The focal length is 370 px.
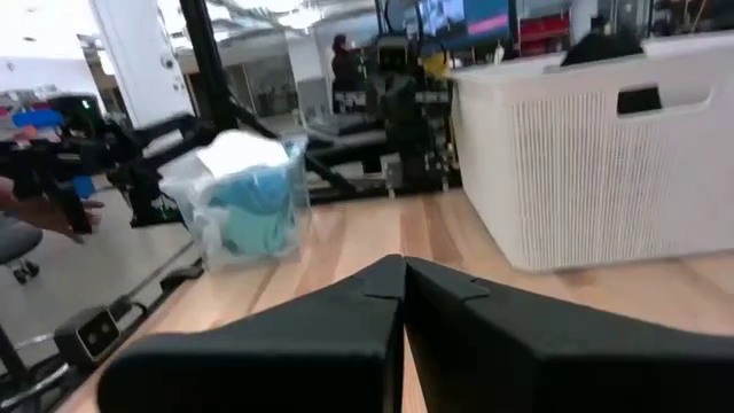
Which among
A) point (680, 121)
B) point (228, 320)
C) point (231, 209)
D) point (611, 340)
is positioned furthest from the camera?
point (231, 209)

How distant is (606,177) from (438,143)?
1.304ft

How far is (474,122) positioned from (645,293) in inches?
10.45

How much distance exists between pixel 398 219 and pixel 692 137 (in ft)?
1.31

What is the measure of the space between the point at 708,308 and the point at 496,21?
0.85 m

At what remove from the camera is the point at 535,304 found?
2.54 inches

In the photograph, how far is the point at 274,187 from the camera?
51.5 centimetres

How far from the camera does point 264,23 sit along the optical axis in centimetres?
506.4

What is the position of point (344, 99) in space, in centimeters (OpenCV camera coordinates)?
(-3.7, -17.1, 58.1)

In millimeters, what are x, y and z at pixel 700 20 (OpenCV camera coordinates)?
(3429, -1953, 3838)

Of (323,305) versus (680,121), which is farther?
(680,121)

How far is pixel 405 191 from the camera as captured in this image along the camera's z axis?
0.75 meters

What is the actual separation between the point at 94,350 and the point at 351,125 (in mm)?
927

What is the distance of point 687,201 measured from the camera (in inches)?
14.80

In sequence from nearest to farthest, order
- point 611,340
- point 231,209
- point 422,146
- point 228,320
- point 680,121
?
point 611,340
point 680,121
point 228,320
point 231,209
point 422,146

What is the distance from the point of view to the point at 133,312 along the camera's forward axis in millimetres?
469

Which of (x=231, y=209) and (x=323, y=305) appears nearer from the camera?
(x=323, y=305)

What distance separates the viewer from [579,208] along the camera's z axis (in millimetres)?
390

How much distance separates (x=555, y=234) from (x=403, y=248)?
0.20m

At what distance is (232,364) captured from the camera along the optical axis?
40mm

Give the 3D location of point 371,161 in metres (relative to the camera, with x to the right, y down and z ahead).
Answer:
(0.008, -0.140, 1.092)

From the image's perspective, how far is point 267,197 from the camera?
0.52m

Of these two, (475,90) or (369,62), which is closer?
(475,90)
